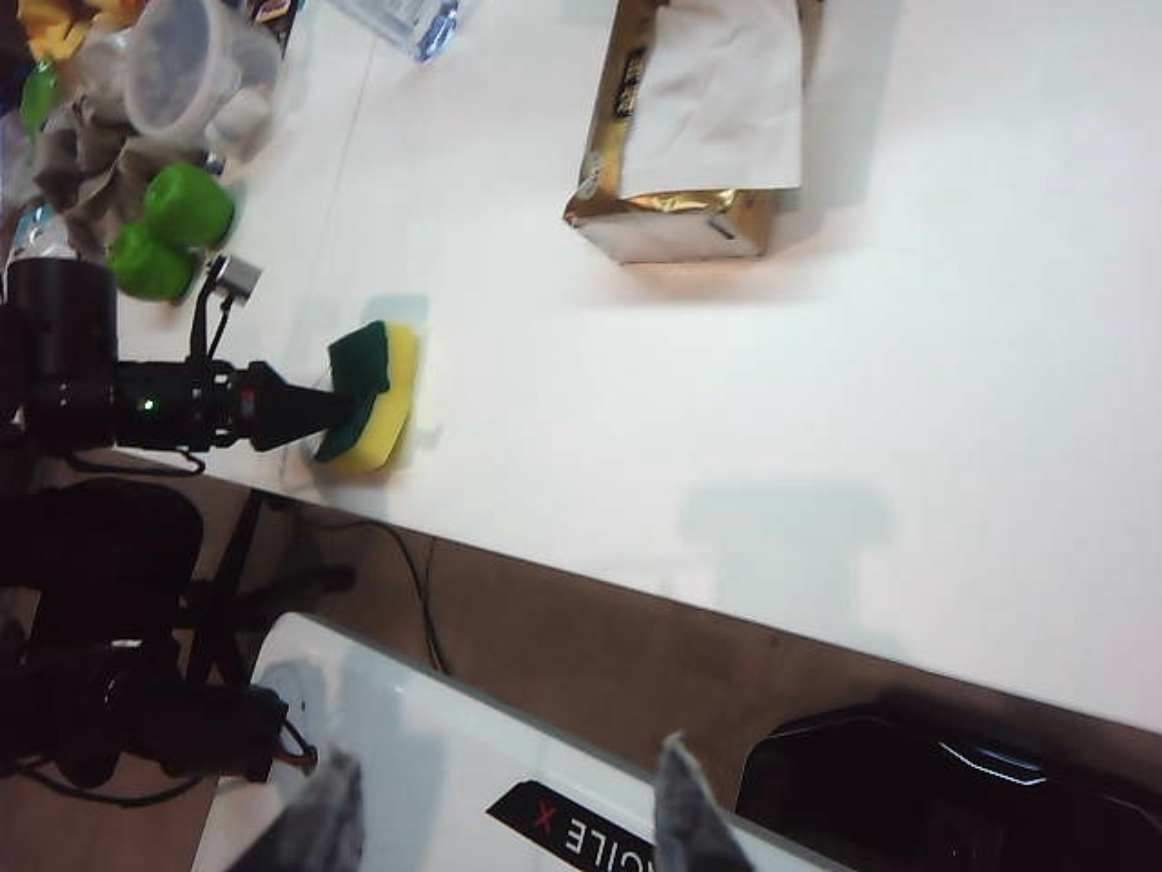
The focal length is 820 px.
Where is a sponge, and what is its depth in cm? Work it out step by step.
Position in the image: (373, 358)
Edge pixels: (357, 473), (377, 322)
Size in pixels = √((377 - 357)² + (473 - 322)²) = 152 px
Actual size ≈ 10.8 cm
Depth = focal length · actual size / size in pixels = 820 · 10.8 / 152 = 58.3 cm
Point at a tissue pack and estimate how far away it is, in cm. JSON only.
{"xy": [692, 222], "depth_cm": 39.5}
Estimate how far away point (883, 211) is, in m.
0.379
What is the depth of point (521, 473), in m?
0.495
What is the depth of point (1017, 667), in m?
0.301
